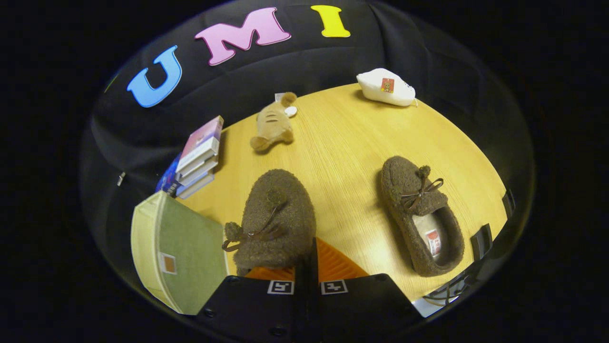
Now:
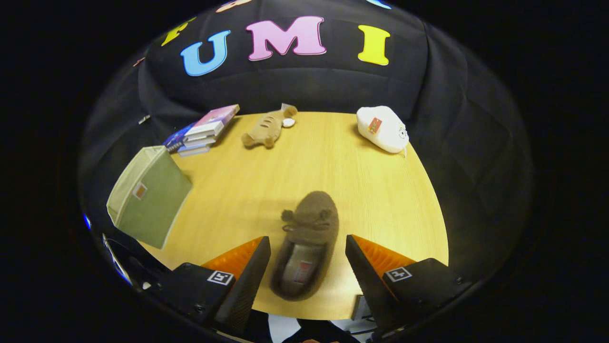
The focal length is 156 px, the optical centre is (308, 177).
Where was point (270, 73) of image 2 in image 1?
[240, 72]
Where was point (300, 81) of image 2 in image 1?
[275, 71]
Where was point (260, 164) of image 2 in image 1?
[292, 161]
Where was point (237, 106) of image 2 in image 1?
[220, 118]
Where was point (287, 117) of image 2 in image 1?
[287, 106]
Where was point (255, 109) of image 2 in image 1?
[241, 115]
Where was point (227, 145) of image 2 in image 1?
[233, 163]
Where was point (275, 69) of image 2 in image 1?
[244, 66]
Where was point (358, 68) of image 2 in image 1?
[327, 44]
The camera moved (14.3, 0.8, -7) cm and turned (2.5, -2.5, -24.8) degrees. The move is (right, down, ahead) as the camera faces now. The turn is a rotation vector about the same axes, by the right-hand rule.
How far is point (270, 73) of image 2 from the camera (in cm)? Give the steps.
Match in image 1: (240, 72)
Lens distortion: too large to triangulate
Depth by eye: about 55.7 cm
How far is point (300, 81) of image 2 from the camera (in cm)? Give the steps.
Match in image 1: (275, 71)
Lens distortion: too large to triangulate
Depth by eye: about 59.9 cm
